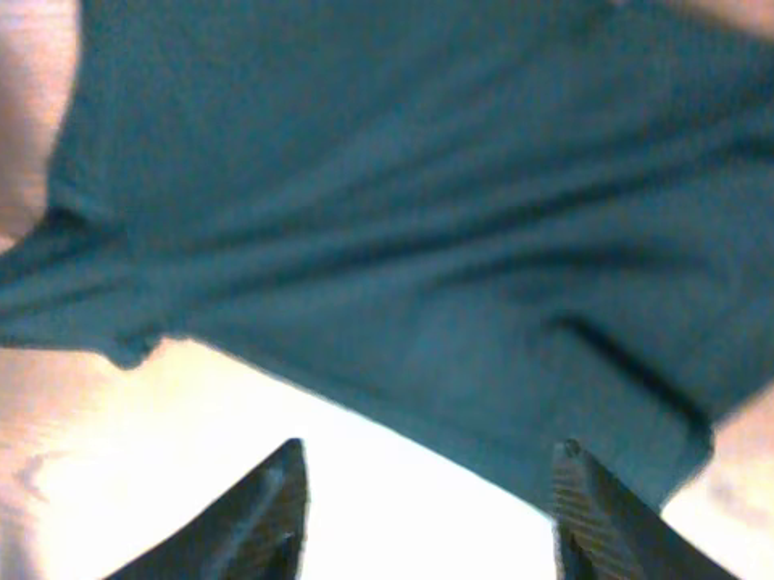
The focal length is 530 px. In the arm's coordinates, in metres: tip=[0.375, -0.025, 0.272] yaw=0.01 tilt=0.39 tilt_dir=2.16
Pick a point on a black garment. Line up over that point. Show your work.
Black garment: at (518, 215)
Going straight down, the gripper lands at: (523, 297)
Offset right in the image ≈ -0.004 m
Offset up in the image ≈ 0.058 m
Image right, in the arm's axes = (cos(yaw), sin(yaw)) = (cos(0.01), sin(0.01)) = (1.000, 0.010)
Image up, in the arm's axes = (-sin(yaw), cos(yaw)) = (-0.010, 1.000)
Move = offset right · image right + offset up · image up = -0.004 · (1.000, 0.010) + 0.058 · (-0.010, 1.000) = (-0.005, 0.058) m
Goal = tip + move = (0.375, -0.025) + (-0.005, 0.058) = (0.370, 0.033) m
Distance to move = √((-0.005)² + 0.058²) = 0.058 m
Lined up already (within 0.02 m)? 0.058 ≥ 0.02, so no
